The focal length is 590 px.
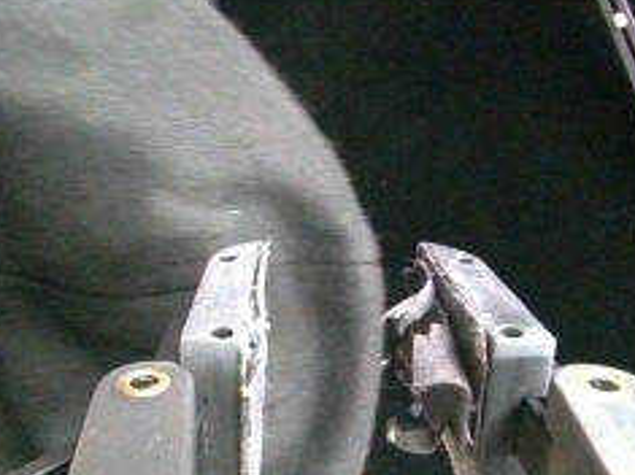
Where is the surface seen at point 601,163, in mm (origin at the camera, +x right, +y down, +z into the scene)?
(520, -135, 1104)

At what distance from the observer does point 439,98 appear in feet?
4.09

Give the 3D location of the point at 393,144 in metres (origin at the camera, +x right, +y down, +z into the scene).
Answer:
(0.164, -0.203, 1.300)

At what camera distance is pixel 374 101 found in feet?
4.32

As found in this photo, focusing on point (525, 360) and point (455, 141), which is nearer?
point (525, 360)

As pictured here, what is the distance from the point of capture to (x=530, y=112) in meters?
1.16

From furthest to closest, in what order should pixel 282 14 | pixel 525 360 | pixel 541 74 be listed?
pixel 282 14 → pixel 541 74 → pixel 525 360

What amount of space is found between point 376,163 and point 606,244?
0.49 m

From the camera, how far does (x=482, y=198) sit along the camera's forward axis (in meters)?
1.22

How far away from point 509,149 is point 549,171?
0.09 meters

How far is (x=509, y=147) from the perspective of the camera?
3.883 feet

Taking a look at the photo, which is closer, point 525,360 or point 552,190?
point 525,360

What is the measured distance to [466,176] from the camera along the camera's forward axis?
4.029 feet

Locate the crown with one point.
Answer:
[58, 252]

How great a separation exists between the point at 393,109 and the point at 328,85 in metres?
0.17

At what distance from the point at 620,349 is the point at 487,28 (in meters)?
0.67

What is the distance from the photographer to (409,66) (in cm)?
127.3

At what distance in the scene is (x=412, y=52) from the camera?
1270 millimetres
